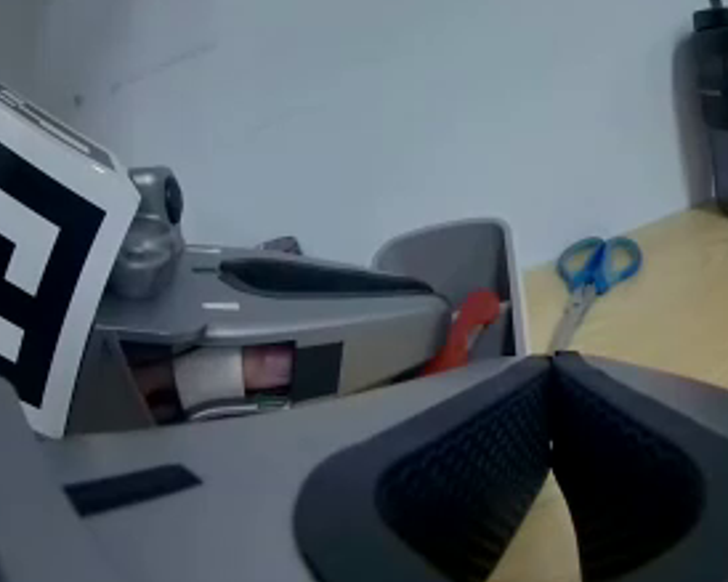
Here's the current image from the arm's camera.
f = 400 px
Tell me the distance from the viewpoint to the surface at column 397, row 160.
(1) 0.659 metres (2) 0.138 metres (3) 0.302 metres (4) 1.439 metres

3

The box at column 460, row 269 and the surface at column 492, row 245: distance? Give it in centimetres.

2.8 centimetres

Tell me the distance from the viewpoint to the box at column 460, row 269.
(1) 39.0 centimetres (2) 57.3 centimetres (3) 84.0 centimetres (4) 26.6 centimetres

4

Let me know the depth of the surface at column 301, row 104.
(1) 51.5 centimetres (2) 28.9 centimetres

2

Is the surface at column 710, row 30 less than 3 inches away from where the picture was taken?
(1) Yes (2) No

2

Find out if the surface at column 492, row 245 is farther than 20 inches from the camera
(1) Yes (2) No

2

